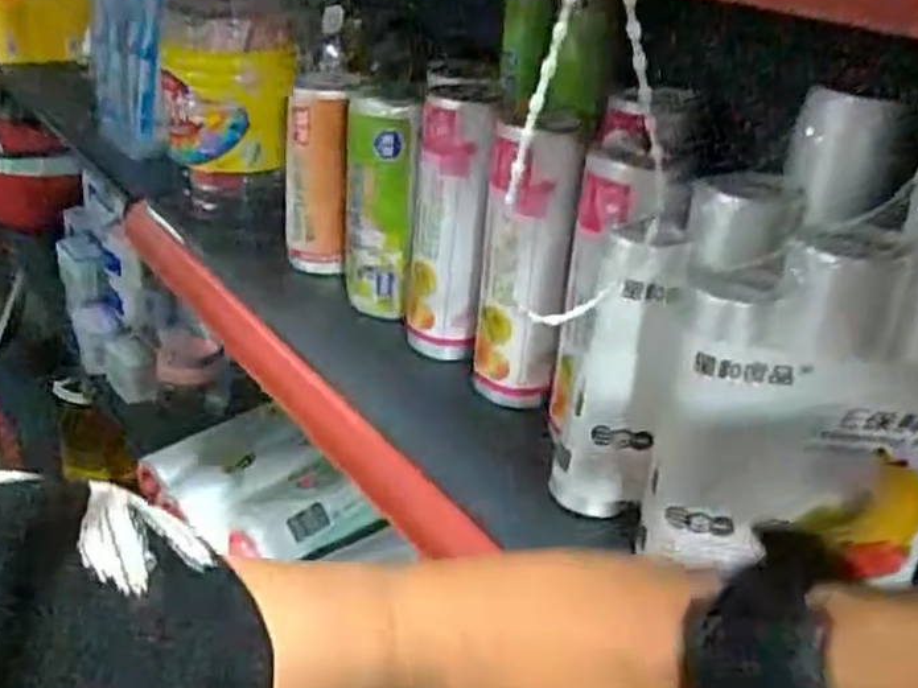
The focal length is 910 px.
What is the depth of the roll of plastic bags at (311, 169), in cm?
82.8
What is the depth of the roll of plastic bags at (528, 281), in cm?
61.2
